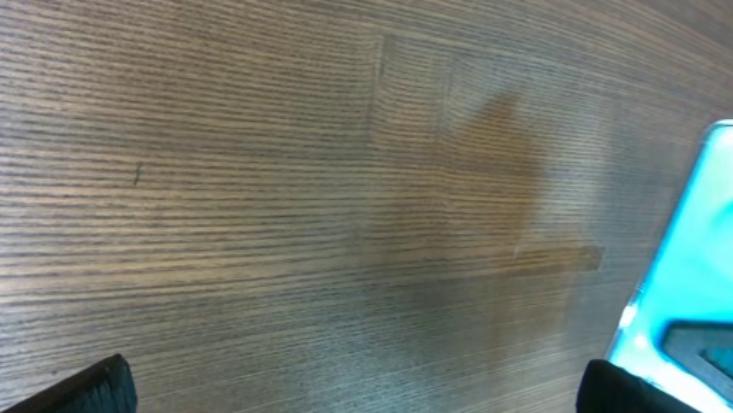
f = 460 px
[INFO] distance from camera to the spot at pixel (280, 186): 6.6 inches
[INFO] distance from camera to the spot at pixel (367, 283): 7.8 inches
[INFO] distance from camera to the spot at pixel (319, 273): 7.3 inches
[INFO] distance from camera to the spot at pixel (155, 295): 6.0 inches
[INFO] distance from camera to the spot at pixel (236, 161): 6.2 inches
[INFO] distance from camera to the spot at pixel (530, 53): 8.8 inches
